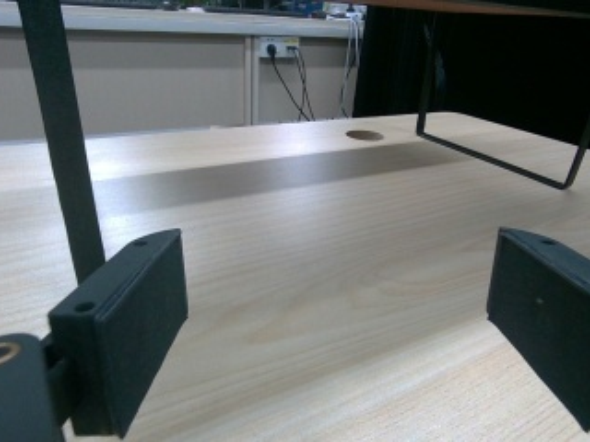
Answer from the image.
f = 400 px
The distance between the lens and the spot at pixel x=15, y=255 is 23 cm.
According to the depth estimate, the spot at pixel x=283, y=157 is 41 cm from the camera.
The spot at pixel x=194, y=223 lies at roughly 28 cm from the camera.
